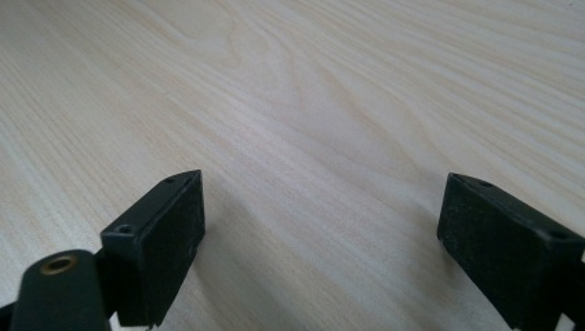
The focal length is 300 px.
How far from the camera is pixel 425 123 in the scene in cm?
12.5

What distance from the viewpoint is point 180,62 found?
14.2cm

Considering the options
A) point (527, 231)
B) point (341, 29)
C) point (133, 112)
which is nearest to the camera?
point (527, 231)

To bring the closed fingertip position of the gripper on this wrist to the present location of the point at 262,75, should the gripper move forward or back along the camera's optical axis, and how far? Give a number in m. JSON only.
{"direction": "forward", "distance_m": 0.025}

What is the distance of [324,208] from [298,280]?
26 millimetres

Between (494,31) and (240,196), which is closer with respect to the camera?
(240,196)

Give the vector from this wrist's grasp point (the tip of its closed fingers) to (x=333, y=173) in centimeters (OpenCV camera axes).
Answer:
(0.7, -0.4, 0.1)

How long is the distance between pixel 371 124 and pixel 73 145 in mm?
121

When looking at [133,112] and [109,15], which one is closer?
[133,112]

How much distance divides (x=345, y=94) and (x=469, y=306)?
91mm

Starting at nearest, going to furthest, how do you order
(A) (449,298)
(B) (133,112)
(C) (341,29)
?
(A) (449,298) < (B) (133,112) < (C) (341,29)

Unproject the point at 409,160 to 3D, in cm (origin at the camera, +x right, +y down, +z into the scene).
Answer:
(4.6, -0.2, 11.7)

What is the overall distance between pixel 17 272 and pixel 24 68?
100 mm

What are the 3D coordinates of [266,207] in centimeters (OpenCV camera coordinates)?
(-0.9, 1.5, 10.7)

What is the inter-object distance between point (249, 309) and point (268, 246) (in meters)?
0.02

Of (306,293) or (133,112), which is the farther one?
(133,112)

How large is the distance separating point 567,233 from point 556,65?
0.13 m

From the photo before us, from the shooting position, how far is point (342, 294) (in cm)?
9.3

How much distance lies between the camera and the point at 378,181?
0.11 meters

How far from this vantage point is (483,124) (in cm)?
12.5

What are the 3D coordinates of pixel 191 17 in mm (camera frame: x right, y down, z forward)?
(-53, -78, 158)

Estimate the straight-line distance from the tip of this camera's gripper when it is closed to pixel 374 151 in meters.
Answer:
0.03

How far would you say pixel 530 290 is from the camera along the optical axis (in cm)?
6.1

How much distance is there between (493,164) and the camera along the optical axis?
4.58 inches

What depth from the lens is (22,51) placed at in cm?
14.6

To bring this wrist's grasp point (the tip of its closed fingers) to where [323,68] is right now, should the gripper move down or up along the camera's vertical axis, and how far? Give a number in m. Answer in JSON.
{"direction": "up", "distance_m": 0.052}

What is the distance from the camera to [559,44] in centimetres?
14.9
